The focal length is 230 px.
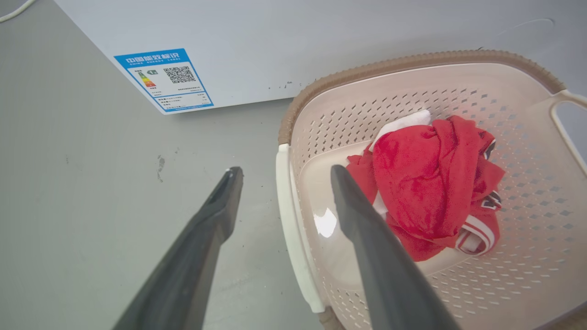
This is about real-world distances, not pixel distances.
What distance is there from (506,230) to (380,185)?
0.179 m

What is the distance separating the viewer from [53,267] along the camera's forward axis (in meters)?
0.319

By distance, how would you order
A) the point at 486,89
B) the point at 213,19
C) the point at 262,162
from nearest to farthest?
the point at 213,19
the point at 486,89
the point at 262,162

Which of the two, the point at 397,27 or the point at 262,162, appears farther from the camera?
the point at 262,162

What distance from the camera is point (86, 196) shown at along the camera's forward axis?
35.9cm

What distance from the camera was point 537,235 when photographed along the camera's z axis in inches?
9.81

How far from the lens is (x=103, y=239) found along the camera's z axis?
0.334 metres

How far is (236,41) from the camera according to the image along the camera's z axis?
238mm

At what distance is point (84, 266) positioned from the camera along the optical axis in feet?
1.049

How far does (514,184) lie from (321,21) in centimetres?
31.5

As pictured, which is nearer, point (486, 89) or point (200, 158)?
point (486, 89)

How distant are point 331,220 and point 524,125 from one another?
10.62 inches

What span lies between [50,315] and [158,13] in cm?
43.7

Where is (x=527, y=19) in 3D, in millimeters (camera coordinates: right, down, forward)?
(281, -166, 249)

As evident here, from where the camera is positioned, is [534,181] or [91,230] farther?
[91,230]

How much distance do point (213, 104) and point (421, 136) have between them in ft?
0.975

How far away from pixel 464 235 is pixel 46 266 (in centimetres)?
60.6

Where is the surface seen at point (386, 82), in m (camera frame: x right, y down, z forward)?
(0.104, -0.084, 0.249)

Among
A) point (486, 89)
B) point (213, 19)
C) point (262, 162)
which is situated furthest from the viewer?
point (262, 162)

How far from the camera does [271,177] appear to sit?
1.199 feet

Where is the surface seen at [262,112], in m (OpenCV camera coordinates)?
(-0.055, -0.082, 0.402)

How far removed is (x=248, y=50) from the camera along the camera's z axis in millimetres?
250

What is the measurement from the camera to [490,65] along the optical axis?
24.4 cm
